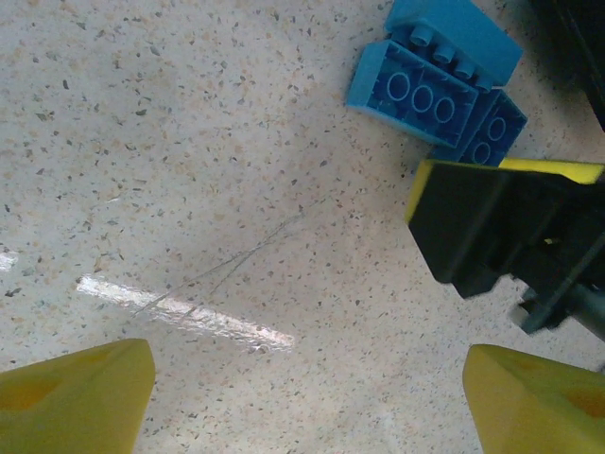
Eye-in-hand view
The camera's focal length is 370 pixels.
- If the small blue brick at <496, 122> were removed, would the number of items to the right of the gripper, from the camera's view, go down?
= yes
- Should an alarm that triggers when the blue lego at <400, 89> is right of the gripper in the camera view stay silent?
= no
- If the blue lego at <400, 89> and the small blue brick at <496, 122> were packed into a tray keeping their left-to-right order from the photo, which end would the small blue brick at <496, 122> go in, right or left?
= right
